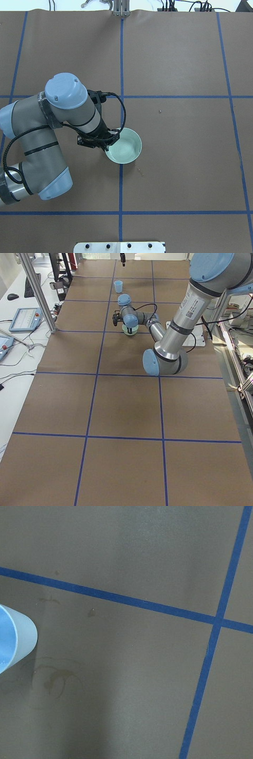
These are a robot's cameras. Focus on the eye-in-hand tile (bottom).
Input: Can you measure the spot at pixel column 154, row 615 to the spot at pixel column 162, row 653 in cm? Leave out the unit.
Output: 4.8
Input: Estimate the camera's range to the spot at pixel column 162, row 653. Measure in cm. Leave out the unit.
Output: 30.3
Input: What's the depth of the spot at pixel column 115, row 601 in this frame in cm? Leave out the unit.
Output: 29.8
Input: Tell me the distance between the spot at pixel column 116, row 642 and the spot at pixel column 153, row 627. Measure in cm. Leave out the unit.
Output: 4.9
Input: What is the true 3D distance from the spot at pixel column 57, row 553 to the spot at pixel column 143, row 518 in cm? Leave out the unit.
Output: 11.2
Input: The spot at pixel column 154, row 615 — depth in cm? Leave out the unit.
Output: 30.0
